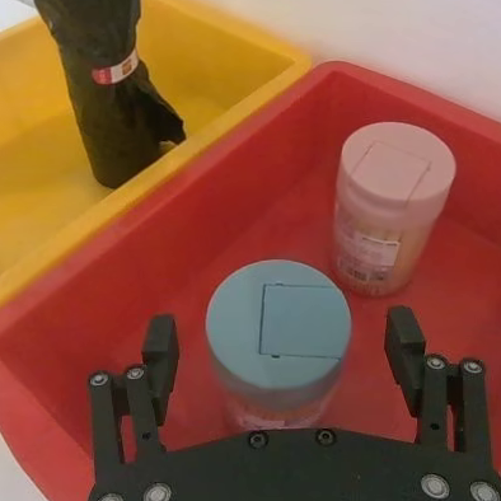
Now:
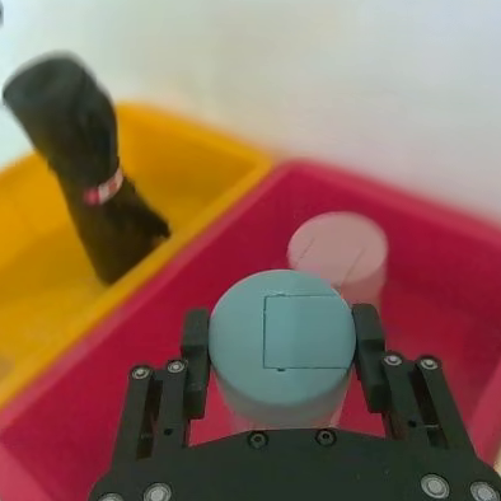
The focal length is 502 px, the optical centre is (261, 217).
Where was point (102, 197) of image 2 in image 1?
[114, 76]
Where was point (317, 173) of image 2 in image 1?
[365, 77]
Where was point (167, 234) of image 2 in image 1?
[180, 138]
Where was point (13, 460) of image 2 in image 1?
[7, 376]
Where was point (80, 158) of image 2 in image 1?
[93, 22]
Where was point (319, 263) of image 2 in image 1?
[380, 175]
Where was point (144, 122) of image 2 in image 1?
[157, 3]
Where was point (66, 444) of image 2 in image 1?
[65, 359]
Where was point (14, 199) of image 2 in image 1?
[0, 77]
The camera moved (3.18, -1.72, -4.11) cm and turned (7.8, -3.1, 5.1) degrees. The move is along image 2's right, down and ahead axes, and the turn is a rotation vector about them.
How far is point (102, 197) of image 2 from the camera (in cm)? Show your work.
Match in image 1: (114, 76)
Lens distortion: small
Without the rotation = (114, 76) rotated by (-7.8, 3.1, -5.1) degrees = (138, 161)
Parallax in x = 138 − 102 = 36 px
Pixels from centre = 138 − 261 = -123 px
Depth = (focal length × move right − pixels from centre × move ahead) ÷ parallax = (502 × 3.18 − (-123) × (-4.11)) ÷ 36 = (1596.36 − 505.53) ÷ 36 = 1090.83 ÷ 36 = 30.3 cm
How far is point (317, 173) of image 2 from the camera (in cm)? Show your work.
Match in image 1: (365, 77)
Lens distortion: small
Without the rotation = (365, 77) rotated by (-7.8, 3.1, -5.1) degrees = (380, 137)
Parallax in x = 380 − 317 = 63 px
Pixels from centre = 380 − 261 = 119 px
Depth = (focal length × move right − pixels from centre × move ahead) ÷ parallax = (502 × 3.18 − 119 × (-4.11)) ÷ 63 = (1596.36 − (-489.09)) ÷ 63 = 2085.45 ÷ 63 = 33.1 cm
